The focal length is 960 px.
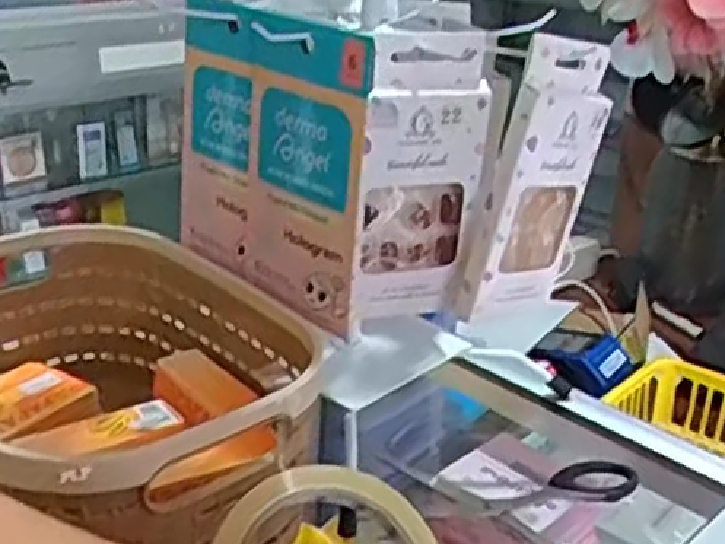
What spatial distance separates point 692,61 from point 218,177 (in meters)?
0.824

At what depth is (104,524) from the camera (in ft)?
1.184

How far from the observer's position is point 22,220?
1994 millimetres

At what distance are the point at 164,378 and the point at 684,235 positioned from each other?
3.088 ft

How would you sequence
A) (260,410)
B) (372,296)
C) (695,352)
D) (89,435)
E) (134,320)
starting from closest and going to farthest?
1. (260,410)
2. (89,435)
3. (372,296)
4. (134,320)
5. (695,352)

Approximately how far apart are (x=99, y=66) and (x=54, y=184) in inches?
10.79

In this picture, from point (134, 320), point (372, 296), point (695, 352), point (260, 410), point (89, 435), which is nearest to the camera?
point (260, 410)

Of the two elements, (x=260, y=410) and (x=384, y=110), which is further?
(x=384, y=110)

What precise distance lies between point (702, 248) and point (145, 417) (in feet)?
3.243

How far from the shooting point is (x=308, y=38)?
0.438 meters

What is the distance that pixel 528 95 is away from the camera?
1.464 feet

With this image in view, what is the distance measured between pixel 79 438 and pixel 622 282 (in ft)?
3.195

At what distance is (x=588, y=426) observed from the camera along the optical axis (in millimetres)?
570

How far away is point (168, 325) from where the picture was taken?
538 millimetres

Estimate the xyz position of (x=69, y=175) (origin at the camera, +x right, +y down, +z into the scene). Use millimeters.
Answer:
(-611, -201, 2027)

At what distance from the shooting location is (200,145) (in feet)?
1.687

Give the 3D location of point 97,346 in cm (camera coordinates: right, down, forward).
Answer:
(-15.4, 4.3, 56.5)

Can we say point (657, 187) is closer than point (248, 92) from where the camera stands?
No

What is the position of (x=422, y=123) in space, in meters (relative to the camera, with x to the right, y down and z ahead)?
(0.028, -0.069, 0.447)

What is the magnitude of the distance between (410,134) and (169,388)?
0.584ft

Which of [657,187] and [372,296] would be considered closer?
[372,296]

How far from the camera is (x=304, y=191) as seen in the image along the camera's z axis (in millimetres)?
459

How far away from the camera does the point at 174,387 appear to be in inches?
19.31
